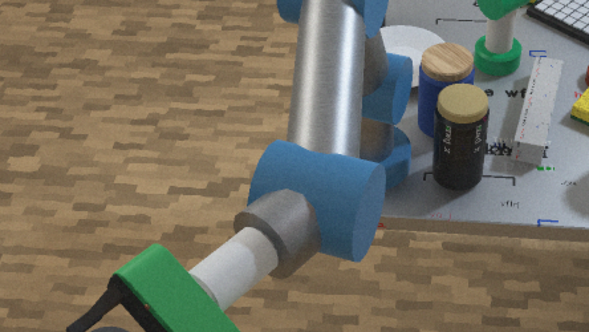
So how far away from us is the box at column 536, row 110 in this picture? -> 116.2 cm.
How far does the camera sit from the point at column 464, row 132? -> 103.3 cm.
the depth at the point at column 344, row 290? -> 182.2 cm.
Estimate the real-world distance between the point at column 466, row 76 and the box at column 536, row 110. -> 13.1 cm.
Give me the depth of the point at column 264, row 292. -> 183.7 cm.
